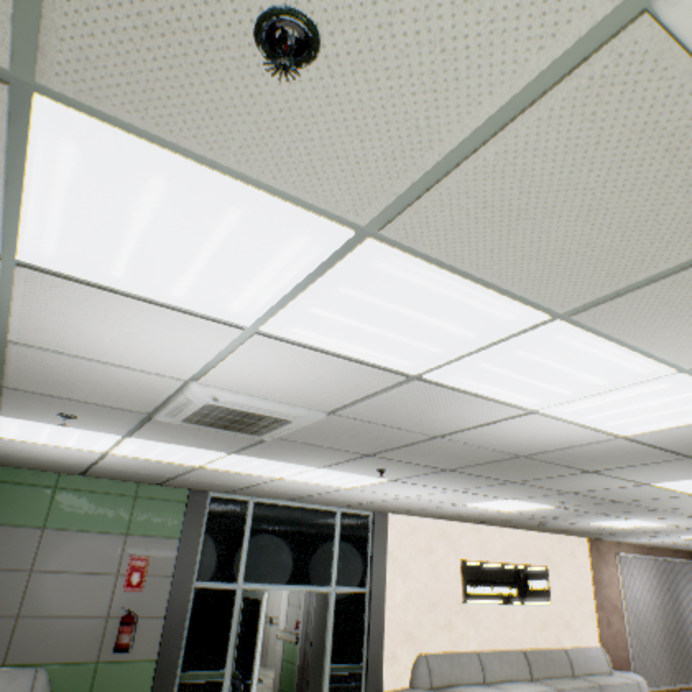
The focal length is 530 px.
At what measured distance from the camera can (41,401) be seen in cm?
402

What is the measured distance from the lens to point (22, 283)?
7.50 feet

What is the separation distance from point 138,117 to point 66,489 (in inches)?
281

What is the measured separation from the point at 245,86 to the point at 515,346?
5.78 ft

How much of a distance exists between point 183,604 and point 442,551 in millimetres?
4805

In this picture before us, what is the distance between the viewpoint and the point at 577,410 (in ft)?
11.1

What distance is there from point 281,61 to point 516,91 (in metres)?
0.54

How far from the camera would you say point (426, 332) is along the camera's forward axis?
8.03 feet

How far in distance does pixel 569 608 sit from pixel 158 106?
12922 mm

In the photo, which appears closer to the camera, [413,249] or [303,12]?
[303,12]

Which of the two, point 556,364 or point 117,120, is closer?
point 117,120

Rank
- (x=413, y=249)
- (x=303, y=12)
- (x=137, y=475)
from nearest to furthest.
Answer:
(x=303, y=12), (x=413, y=249), (x=137, y=475)

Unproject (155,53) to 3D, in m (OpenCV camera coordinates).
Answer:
(-0.43, -0.66, 1.19)

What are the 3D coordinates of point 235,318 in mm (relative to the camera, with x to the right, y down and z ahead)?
(-498, -133, 2447)

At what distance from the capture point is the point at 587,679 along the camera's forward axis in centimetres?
1018

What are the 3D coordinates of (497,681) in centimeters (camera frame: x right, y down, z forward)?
(272, 595, 942)

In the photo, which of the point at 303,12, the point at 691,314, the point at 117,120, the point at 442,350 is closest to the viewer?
the point at 303,12

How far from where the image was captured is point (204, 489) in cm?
796

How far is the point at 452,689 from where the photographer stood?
8.67 metres

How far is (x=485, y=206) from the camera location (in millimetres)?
1578

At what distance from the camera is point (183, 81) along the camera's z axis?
4.12 ft

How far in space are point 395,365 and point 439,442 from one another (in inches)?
71.2
